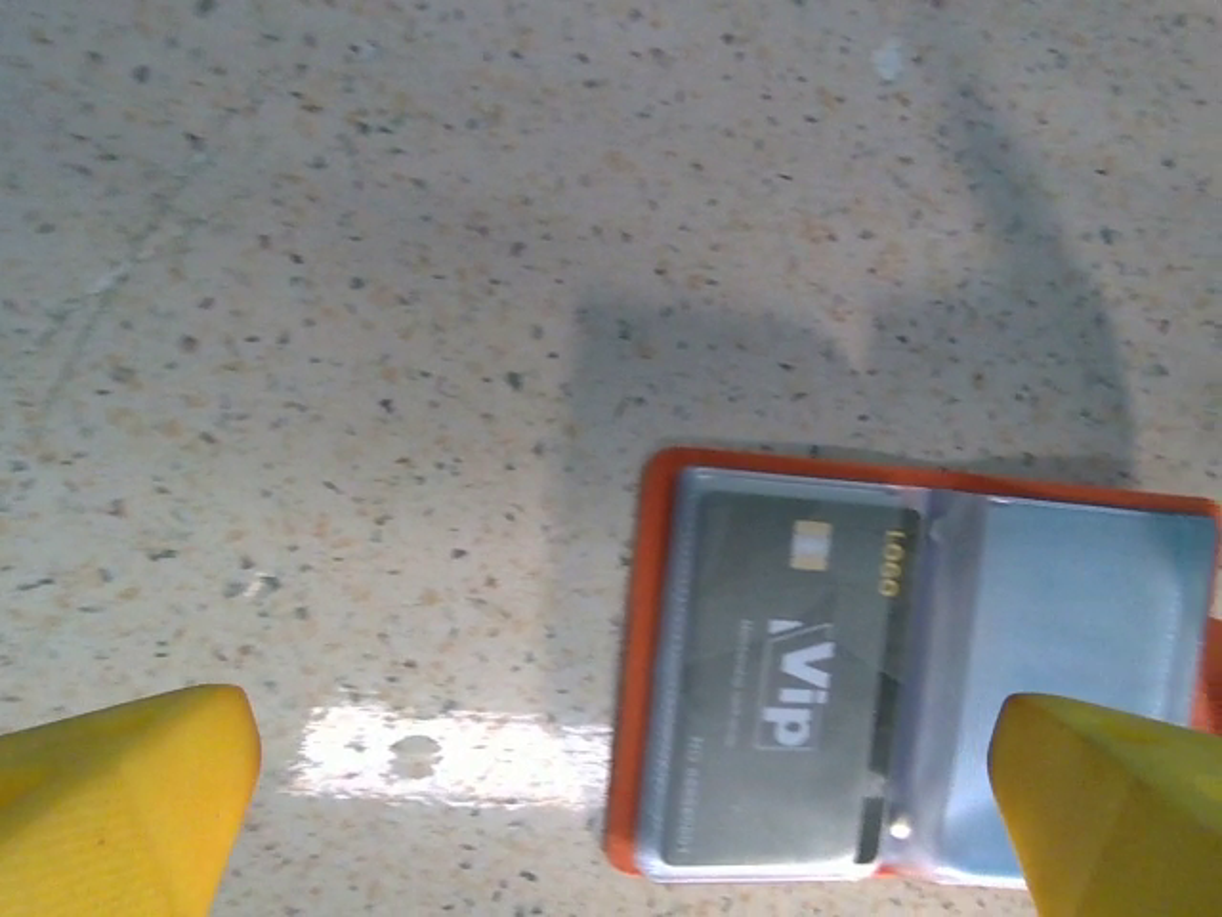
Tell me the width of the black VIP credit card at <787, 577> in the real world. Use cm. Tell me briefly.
roughly 5.7 centimetres
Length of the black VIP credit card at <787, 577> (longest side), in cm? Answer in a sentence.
It measures roughly 9.3 centimetres.
